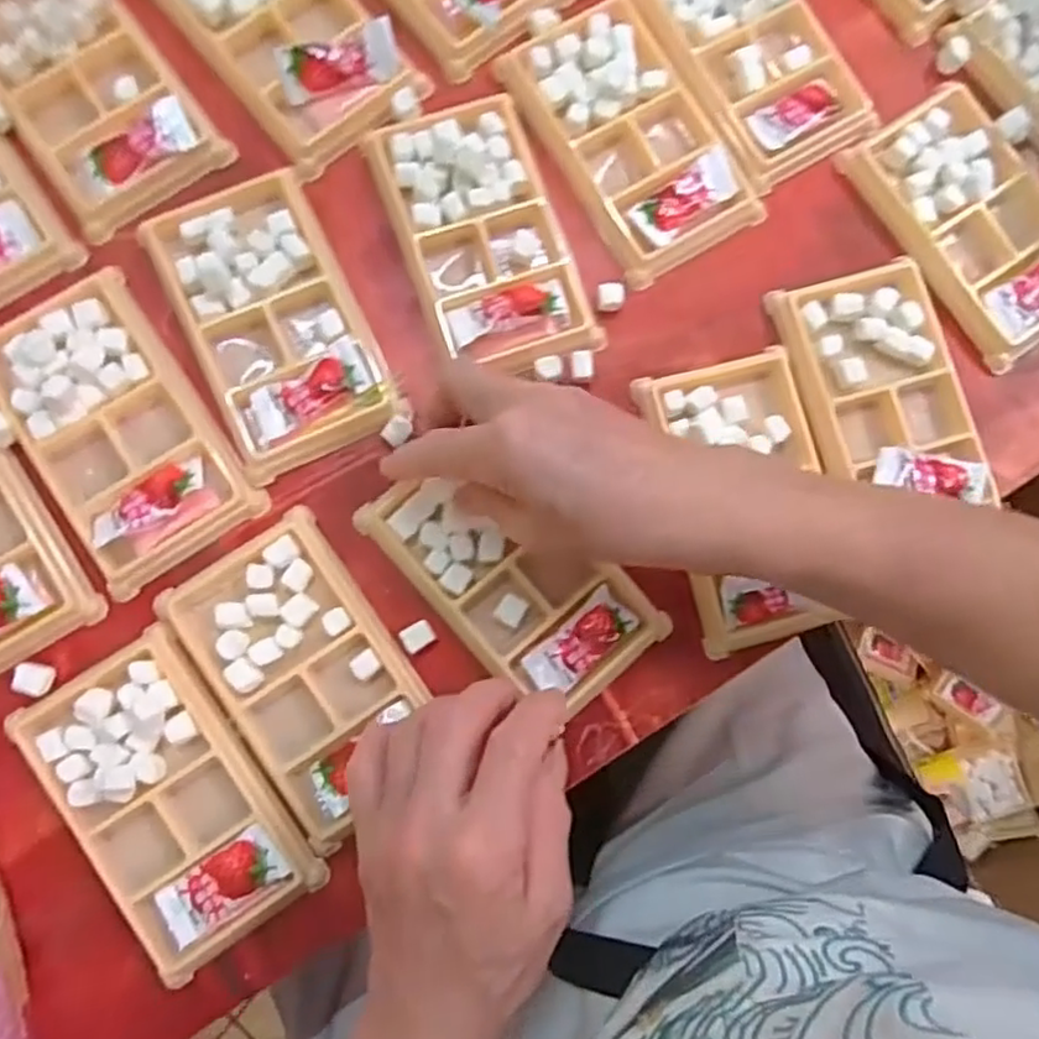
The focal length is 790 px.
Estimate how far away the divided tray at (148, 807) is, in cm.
34.3
